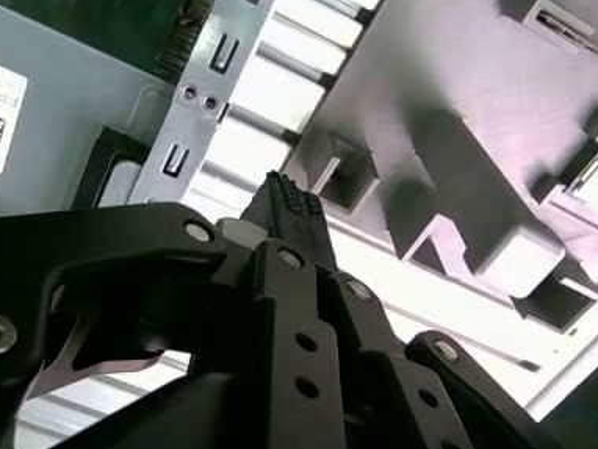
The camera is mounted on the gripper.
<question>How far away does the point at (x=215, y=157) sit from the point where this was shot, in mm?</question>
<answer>384 mm</answer>
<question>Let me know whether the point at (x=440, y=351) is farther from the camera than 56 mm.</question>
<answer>Yep</answer>
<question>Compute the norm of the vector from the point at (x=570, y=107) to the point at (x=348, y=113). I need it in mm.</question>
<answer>128 mm</answer>
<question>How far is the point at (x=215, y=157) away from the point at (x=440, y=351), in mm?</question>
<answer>279 mm</answer>
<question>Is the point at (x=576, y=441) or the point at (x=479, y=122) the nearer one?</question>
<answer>The point at (x=479, y=122)</answer>
